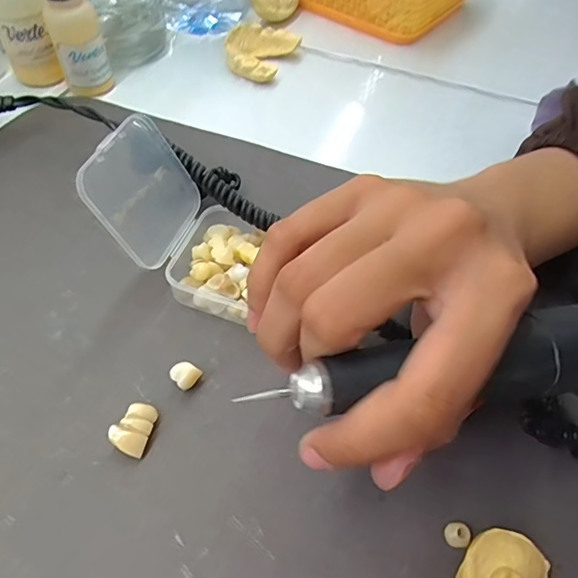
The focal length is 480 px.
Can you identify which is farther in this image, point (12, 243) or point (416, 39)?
point (416, 39)

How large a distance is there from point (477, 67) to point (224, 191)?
1.095 m

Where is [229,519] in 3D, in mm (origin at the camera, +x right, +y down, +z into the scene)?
(-21, 82, 173)

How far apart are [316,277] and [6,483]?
138 mm

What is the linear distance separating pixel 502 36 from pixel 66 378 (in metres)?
1.089

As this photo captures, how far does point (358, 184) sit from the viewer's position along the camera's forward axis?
0.167 meters

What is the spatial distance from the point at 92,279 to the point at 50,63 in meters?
0.186

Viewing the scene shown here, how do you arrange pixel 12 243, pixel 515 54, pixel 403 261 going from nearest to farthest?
pixel 403 261 < pixel 12 243 < pixel 515 54

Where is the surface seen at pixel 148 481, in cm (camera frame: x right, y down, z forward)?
(-5.2, 7.1, 17.7)

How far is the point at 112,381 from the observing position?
0.204m

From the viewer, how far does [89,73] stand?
0.316 m

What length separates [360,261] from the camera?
136 mm

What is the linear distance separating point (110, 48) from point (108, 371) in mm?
265

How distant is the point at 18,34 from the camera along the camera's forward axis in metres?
0.302

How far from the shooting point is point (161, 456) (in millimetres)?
185

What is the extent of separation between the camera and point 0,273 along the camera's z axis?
23.1 centimetres

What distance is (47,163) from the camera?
0.279 m

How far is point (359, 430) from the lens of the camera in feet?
0.429

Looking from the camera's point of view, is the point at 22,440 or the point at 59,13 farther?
the point at 59,13

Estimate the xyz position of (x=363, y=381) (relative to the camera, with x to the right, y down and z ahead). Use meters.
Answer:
(0.021, 0.026, 0.135)

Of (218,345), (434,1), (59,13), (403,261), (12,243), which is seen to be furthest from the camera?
(434,1)

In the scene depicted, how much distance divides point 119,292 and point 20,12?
8.14 inches
